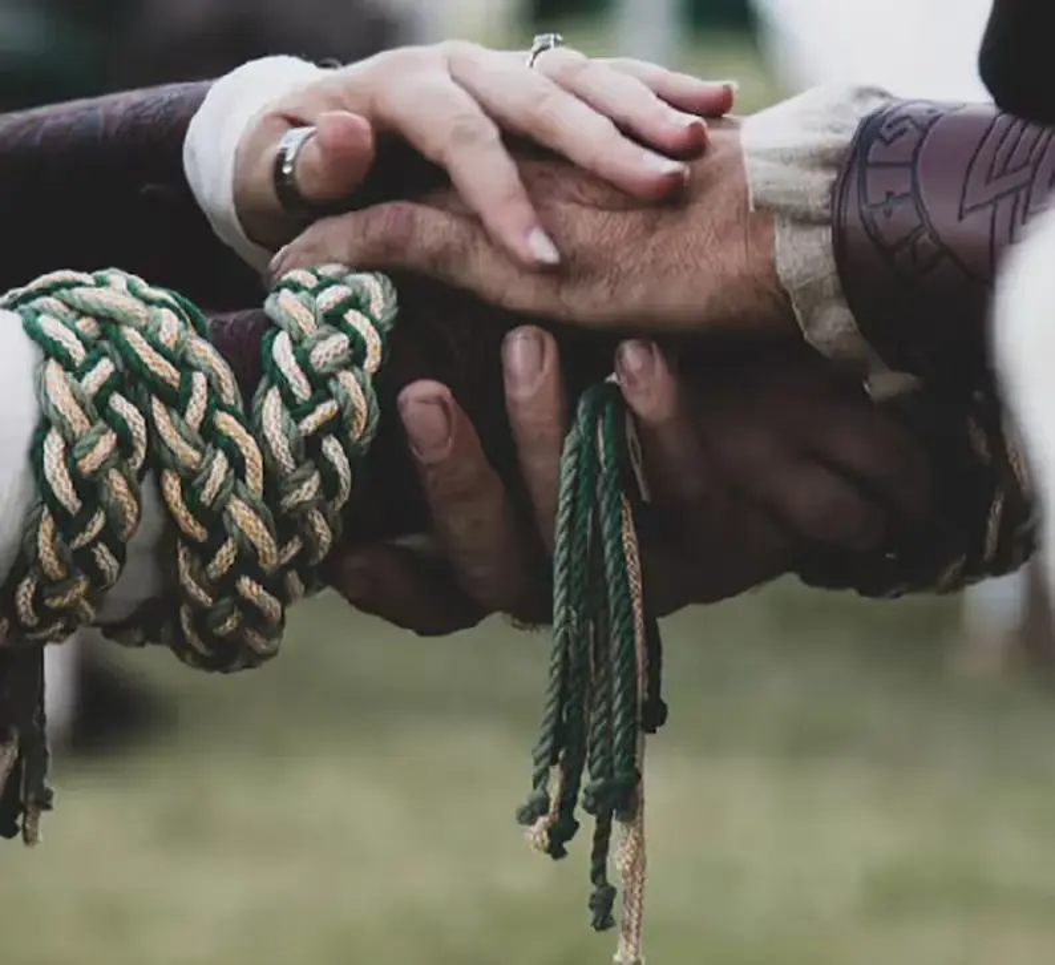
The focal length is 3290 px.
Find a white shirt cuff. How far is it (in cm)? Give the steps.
Pixel: (805, 214)
Edges: (795, 97), (874, 395)
Apparent span = √((874 - 795)² + (395 - 97)²) = 308 px
True span ≈ 9.5 cm
Distance = focal length × true span / apparent span = 3290 × 9.5 / 308 = 101.5 cm
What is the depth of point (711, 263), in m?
1.02
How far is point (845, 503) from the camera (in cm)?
104.3
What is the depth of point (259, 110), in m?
1.12
